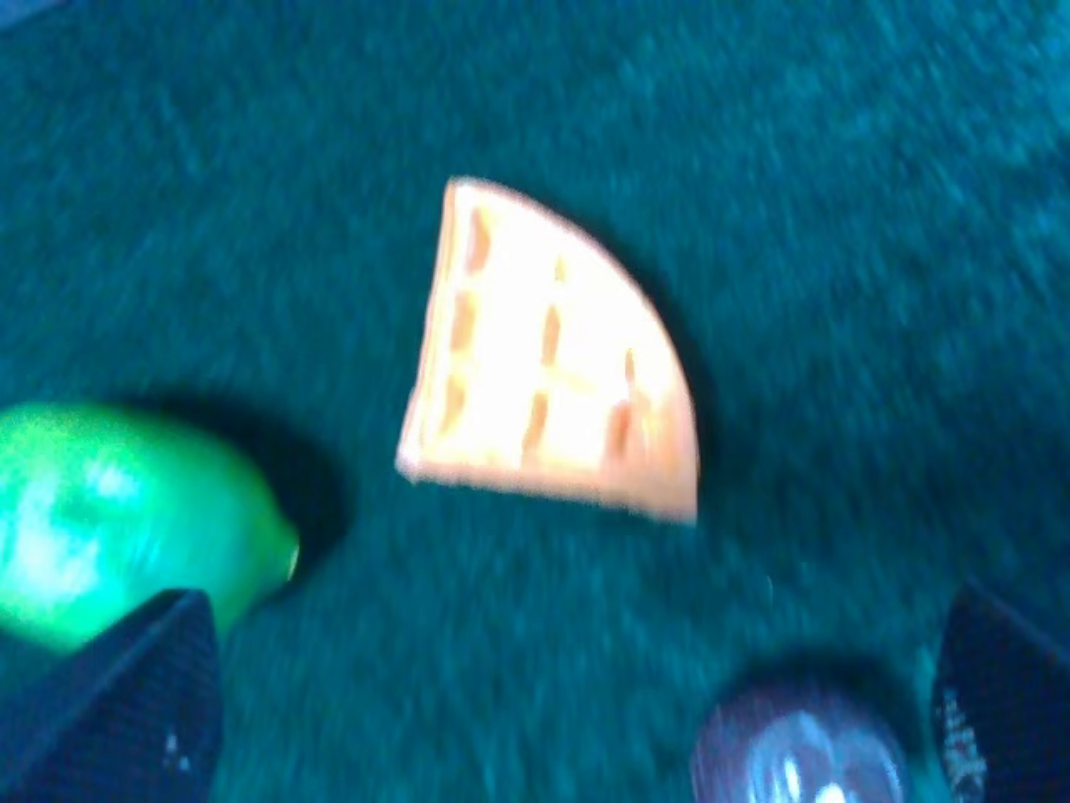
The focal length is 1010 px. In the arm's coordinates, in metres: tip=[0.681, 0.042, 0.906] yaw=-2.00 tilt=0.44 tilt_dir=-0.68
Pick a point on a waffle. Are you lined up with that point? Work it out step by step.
Waffle: pixel (552, 392)
Spot straight below the gripper: (484, 522)
Error right in the picture ~ 0.017 m
Error up in the picture ~ 0.039 m
Picture right, in the arm's axes = (cos(yaw), sin(yaw)) = (cos(-2.00), sin(-2.00)) = (-0.416, -0.909)
Picture up, in the arm's axes = (-sin(yaw), cos(yaw)) = (0.909, -0.416)
Move = error right * picture right + error up * picture up = 0.017 * (-0.416, -0.909) + 0.039 * (0.909, -0.416) = (0.028, -0.032) m
Target = tip + move = (0.681, 0.042) + (0.028, -0.032) = (0.709, 0.010) m
Distance to move = sqrt(0.028**2 + (-0.032)**2) = 0.043 m
Lined up (within 0.02 m)? 0.043 >= 0.02, so no
